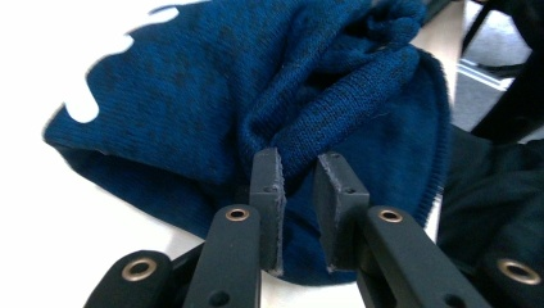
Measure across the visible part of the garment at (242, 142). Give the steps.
True span ≈ 18.4 cm
Endpoints: (46, 142), (448, 142)
Apparent span = 448 - 46 = 402 px
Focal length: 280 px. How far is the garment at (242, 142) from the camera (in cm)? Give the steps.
Depth = focal length · true span / apparent span = 280 · 18.4 / 402 = 12.8 cm
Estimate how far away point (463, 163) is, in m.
0.30
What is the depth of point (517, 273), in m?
0.06
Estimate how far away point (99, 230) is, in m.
0.14
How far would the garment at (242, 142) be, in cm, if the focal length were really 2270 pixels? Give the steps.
Depth = focal length · true span / apparent span = 2270 · 18.4 / 402 = 103.9 cm
